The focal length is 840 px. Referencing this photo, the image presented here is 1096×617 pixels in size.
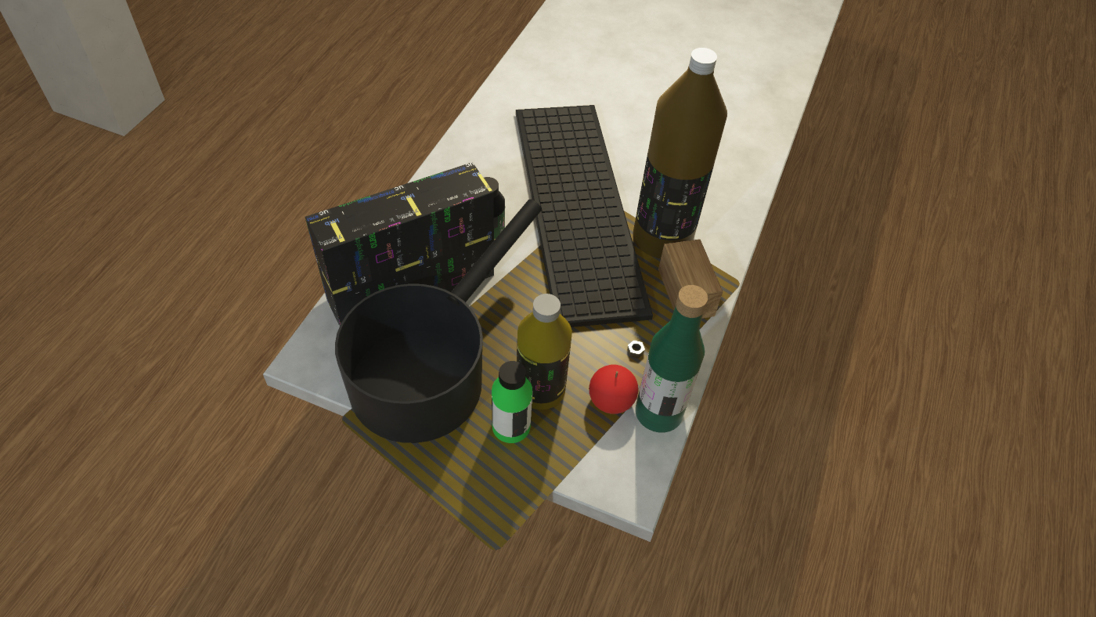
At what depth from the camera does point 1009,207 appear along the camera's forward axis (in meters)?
2.38

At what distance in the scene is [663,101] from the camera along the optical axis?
1.03 m

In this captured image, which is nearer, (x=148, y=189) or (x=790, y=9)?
(x=790, y=9)

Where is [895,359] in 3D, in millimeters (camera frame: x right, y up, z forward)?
(843, -124, 2038)

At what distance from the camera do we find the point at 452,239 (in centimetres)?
106.5

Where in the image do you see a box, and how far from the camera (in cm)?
[403, 236], 101.7 cm

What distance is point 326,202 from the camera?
2269 mm

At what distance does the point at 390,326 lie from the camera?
1.07 m

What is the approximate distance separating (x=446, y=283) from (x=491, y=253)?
0.11 m

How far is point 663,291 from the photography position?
1.16 metres

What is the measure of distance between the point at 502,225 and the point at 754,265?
1.19 meters

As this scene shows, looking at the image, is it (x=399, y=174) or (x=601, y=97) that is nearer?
(x=601, y=97)

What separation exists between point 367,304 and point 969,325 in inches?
66.30

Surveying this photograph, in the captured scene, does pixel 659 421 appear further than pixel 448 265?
No

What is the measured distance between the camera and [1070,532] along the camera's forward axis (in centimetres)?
178.5

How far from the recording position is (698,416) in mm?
1916

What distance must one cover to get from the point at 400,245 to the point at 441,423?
0.22 metres

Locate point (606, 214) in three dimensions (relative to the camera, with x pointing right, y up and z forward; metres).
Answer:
(0.085, 0.136, 1.222)
